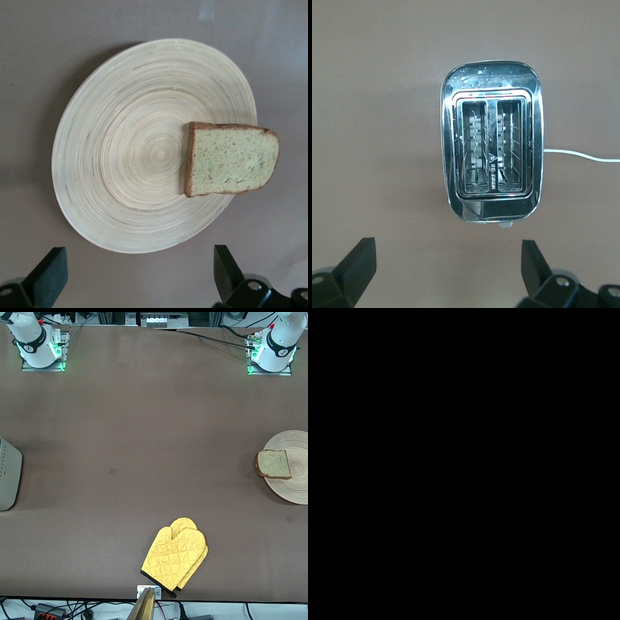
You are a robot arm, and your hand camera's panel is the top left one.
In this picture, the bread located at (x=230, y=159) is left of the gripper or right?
Should be right.
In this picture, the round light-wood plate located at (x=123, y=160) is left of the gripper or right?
Should be left.
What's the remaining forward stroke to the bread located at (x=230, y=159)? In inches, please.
I'd say 8 inches.
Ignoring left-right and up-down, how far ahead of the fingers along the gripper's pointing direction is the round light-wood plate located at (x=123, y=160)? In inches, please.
7 inches ahead.
